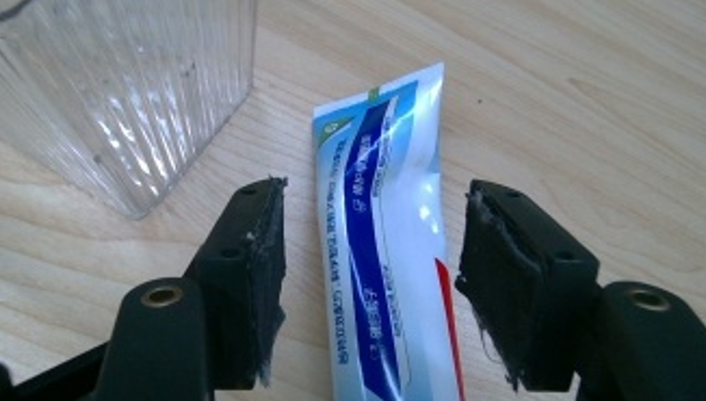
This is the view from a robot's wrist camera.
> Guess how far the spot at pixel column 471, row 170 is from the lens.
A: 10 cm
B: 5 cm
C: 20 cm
C
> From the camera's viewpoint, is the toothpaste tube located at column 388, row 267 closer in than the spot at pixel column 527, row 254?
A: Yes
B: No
B
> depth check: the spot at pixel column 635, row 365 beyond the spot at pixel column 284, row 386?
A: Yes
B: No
B
